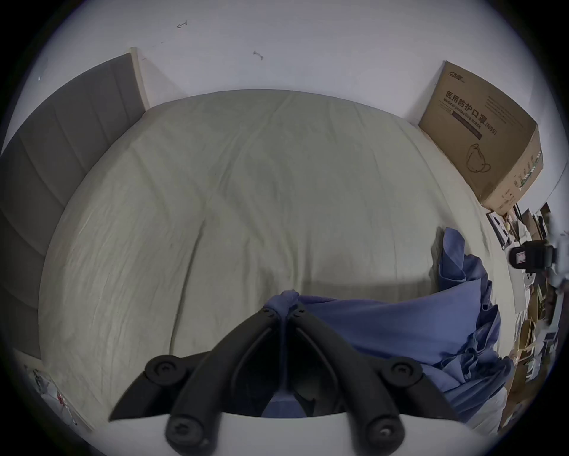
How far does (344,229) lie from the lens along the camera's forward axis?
0.217 m

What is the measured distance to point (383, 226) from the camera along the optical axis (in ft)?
0.740

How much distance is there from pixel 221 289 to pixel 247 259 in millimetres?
44

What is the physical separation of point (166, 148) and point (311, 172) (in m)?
0.326

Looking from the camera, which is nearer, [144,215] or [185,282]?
[185,282]

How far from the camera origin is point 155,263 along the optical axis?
0.550 feet

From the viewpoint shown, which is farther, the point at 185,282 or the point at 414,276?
the point at 414,276

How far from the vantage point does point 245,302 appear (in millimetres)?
160

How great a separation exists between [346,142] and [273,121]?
188mm

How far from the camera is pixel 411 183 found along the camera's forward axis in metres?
0.298

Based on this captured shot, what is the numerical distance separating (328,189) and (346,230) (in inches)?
2.95

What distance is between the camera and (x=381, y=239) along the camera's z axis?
0.701 feet

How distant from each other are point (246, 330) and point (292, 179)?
227mm

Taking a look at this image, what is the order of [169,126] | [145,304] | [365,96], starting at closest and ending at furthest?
[145,304] → [169,126] → [365,96]

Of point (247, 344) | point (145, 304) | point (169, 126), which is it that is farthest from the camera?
point (169, 126)

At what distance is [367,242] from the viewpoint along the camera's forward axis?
0.686 feet

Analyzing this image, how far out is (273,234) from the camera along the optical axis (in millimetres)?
204

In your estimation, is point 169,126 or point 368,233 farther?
point 169,126

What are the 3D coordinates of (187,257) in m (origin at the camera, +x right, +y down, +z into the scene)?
(-0.116, 0.034, 0.178)

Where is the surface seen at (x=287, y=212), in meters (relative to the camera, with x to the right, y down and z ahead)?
(0.003, -0.022, 0.223)

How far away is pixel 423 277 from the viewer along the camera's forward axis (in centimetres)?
18.7

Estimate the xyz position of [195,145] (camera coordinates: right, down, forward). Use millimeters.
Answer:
(-189, -175, 297)

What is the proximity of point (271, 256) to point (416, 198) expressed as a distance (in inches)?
12.25
